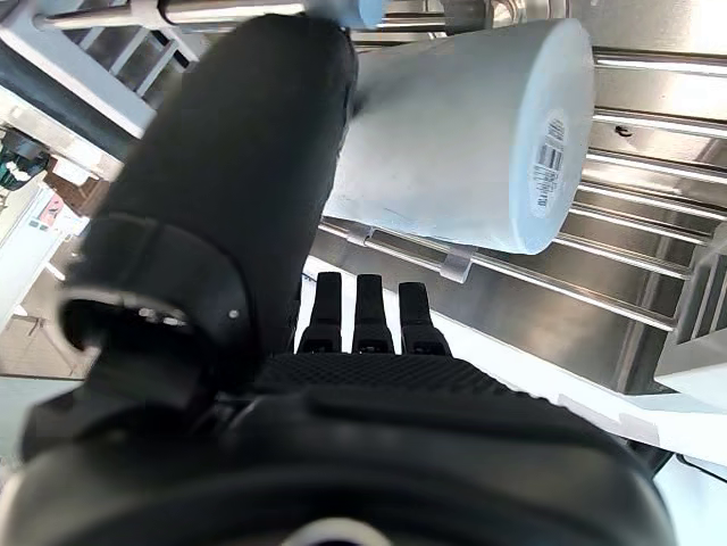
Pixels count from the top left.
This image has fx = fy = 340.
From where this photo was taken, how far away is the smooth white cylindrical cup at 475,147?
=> About 89 mm from the camera.
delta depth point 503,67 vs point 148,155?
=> Point 503,67 is farther by 28 mm.
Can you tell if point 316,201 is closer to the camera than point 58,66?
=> yes
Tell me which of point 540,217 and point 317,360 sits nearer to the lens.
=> Going with point 317,360.
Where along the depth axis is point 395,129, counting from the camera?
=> The depth is 101 mm.
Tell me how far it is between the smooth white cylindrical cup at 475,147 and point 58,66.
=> Close to 256 mm.
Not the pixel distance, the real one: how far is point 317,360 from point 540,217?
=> Approximately 81 mm.
